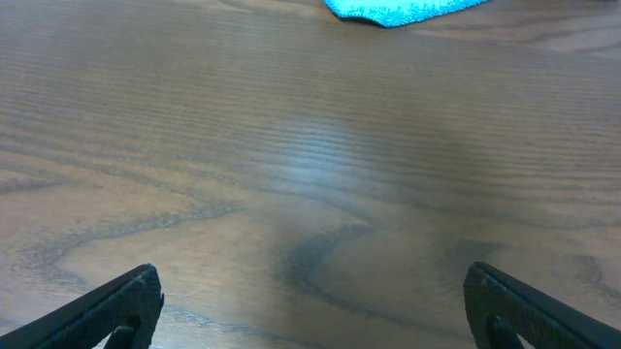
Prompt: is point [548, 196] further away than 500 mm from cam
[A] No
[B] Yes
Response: A

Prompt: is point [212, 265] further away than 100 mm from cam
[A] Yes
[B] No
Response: A

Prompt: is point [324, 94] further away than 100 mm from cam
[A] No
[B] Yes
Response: B

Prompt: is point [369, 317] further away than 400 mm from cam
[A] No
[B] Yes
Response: A

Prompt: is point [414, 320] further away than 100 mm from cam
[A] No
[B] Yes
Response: B

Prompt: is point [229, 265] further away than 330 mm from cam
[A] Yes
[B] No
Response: B

